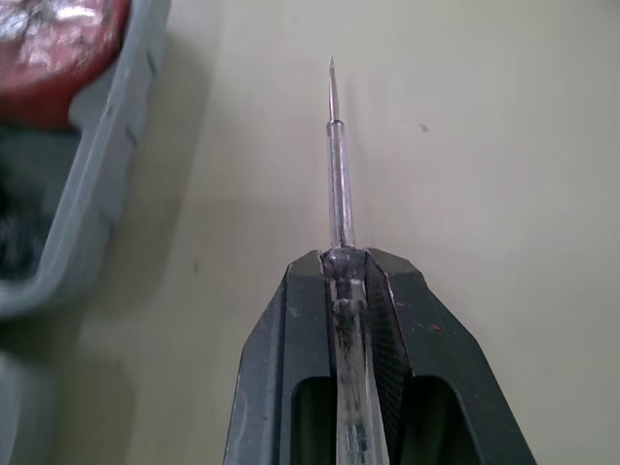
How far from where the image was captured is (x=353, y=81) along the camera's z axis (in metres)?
0.124

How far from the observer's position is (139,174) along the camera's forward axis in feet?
0.357

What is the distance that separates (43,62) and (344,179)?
0.085 meters

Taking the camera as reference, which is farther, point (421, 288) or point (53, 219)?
point (53, 219)

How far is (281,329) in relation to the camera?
0.222ft

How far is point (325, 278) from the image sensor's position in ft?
0.271

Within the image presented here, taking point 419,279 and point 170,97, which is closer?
point 419,279

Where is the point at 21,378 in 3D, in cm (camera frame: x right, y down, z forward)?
(-6.3, 3.2, 8.2)

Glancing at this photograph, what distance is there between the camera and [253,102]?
0.393 ft

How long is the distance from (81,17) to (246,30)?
0.160 feet

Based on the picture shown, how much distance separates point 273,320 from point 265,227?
42mm

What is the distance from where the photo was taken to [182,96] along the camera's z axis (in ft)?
0.387

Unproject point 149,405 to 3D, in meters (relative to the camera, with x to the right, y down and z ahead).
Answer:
(-0.039, 0.042, 0.092)

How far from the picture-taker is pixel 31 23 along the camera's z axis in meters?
0.103

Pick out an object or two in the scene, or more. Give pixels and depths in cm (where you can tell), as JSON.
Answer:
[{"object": "tool case", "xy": [114, 145], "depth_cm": 10.1}, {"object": "thin clear screwdriver", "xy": [337, 165]}]

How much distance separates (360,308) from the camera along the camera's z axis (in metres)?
0.097

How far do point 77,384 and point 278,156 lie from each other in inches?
3.13

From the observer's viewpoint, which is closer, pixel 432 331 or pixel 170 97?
pixel 432 331
